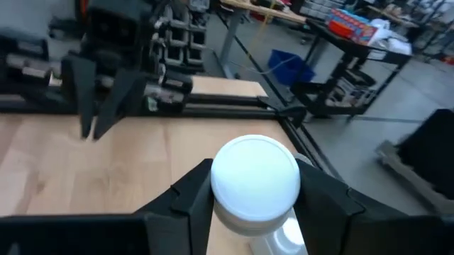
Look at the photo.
How much jaw opening does the white cap seen at (x=254, y=166) require?
Answer:
About 3.3 cm, judging by the image.
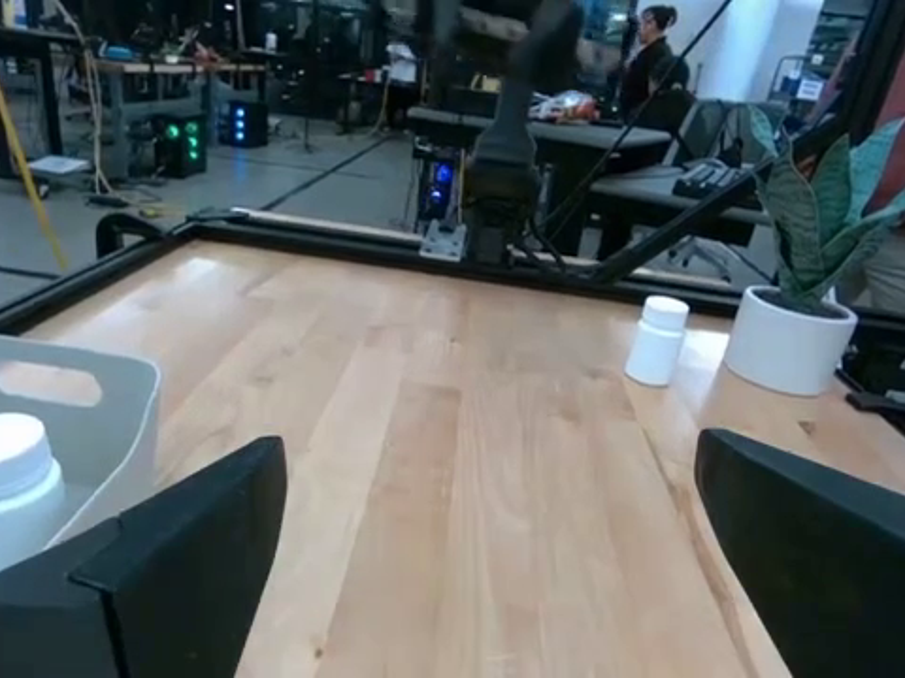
How much jaw opening does the bottle seen at (x=649, y=366) require?
Answer:
About 3.9 cm, judging by the image.
